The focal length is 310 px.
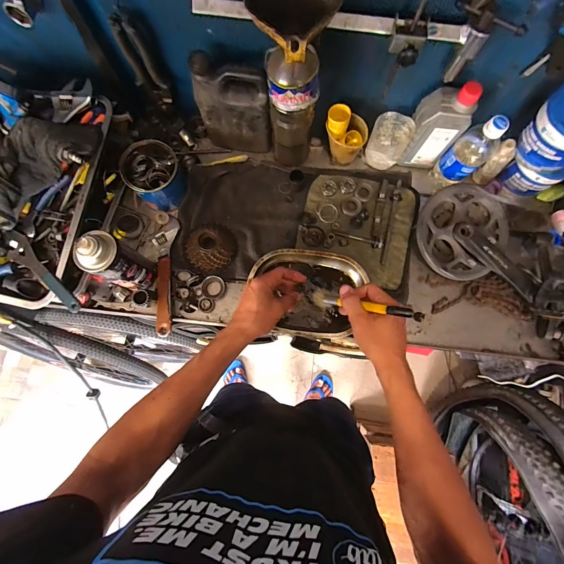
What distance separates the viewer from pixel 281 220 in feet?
2.034

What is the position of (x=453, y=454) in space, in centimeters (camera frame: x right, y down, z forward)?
(67.8, 68.2, 122.1)

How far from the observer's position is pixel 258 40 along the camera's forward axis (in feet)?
1.556

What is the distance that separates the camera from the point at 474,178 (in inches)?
25.30

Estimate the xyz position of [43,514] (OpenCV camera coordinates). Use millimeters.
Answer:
(-207, 201, 268)

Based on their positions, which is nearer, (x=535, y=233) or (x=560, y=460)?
(x=535, y=233)

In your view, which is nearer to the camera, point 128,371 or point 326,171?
point 326,171

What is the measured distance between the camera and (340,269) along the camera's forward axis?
57.4 centimetres

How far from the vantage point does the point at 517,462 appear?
0.898 metres

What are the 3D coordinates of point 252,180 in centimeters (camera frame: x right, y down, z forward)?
(-6.1, -21.3, 64.5)

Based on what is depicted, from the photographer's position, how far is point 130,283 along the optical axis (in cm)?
53.2

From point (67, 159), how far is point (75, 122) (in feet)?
0.304

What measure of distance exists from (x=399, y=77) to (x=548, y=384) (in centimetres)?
115.0

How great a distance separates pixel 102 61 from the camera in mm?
540

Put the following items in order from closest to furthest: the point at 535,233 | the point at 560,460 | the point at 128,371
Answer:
the point at 535,233
the point at 560,460
the point at 128,371

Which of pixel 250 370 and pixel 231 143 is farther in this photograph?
pixel 250 370

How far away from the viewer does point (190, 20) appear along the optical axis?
451mm

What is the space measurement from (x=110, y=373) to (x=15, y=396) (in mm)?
483

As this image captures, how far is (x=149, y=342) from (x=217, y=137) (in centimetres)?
80.8

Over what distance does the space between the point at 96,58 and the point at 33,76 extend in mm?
218

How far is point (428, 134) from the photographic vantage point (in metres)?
0.545

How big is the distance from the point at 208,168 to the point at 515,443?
1134 mm

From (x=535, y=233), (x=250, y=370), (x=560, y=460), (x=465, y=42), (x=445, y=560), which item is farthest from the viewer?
(x=250, y=370)
